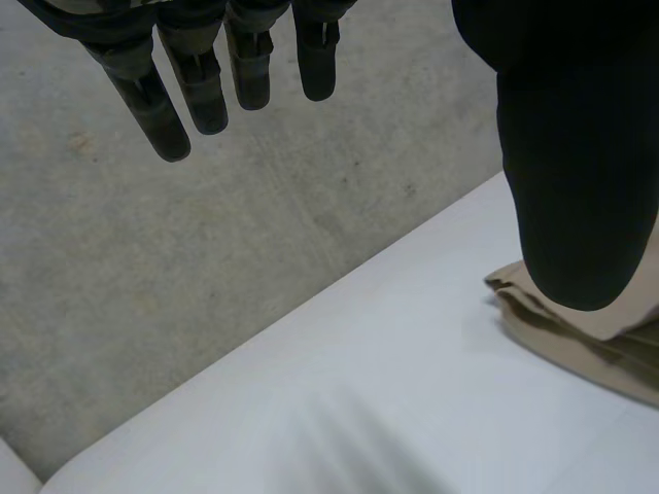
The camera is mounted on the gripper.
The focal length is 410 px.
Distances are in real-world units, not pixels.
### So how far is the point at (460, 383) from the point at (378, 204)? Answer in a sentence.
The vector from the point at (460, 383) to the point at (378, 204) has a length of 42.3 cm.

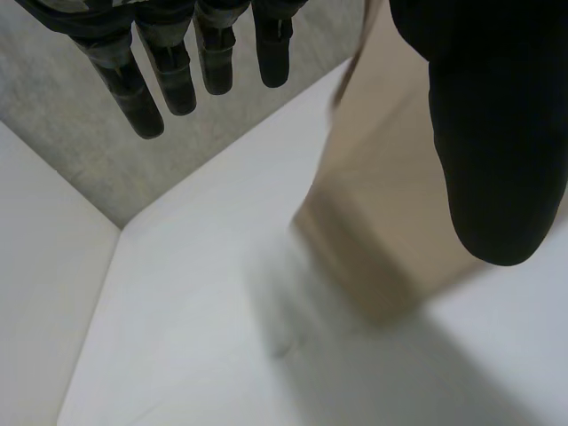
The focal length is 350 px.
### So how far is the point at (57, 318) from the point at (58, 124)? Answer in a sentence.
The vector from the point at (57, 318) to the point at (58, 124) has a length of 38.9 cm.

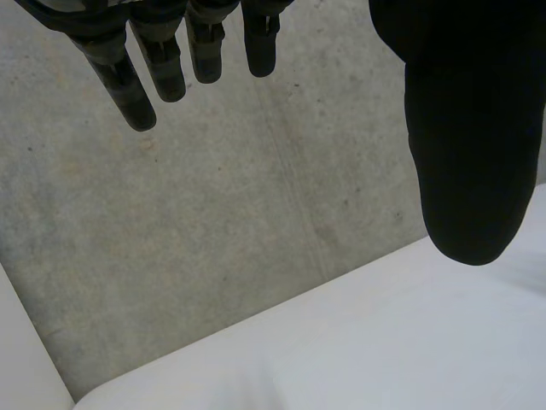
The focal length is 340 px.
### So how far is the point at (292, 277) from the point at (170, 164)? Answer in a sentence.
The vector from the point at (292, 277) to the point at (170, 164) has a length of 34.8 cm.

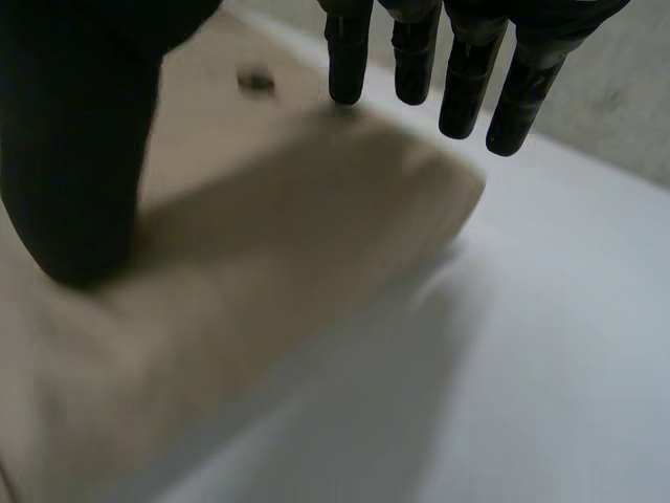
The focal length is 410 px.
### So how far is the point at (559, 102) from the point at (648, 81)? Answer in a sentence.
The vector from the point at (559, 102) to the point at (648, 81) has a length of 9.5 cm.

